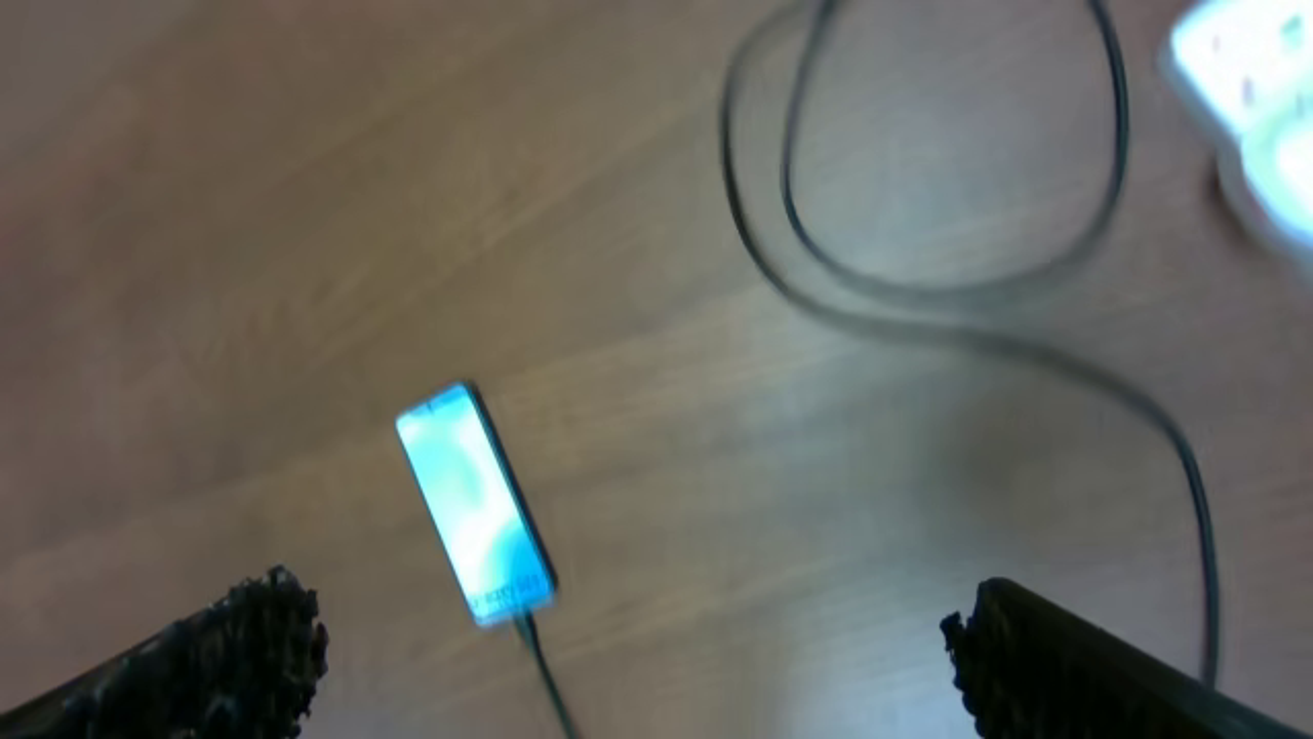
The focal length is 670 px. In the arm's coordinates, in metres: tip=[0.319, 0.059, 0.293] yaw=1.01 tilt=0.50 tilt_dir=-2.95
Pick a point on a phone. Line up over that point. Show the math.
Phone: pixel (444, 428)
Spot straight below the gripper: (837, 394)
Gap right in the image ~ -0.270 m
Gap up in the image ~ -0.037 m
Image right, in the arm's axes = (cos(yaw), sin(yaw)) = (cos(1.01), sin(1.01)) = (0.532, 0.847)
Image up, in the arm's axes = (-sin(yaw), cos(yaw)) = (-0.847, 0.532)
Move = gap right * image right + gap up * image up = -0.270 * (0.532, 0.847) + (-0.037) * (-0.847, 0.532) = (-0.112, -0.248) m
Goal = tip + move = (0.319, 0.059) + (-0.112, -0.248) = (0.207, -0.189) m
Distance to move = sqrt((-0.112)**2 + (-0.248)**2) = 0.272 m
Lined up already (within 0.02 m)? 0.272 >= 0.02, so no
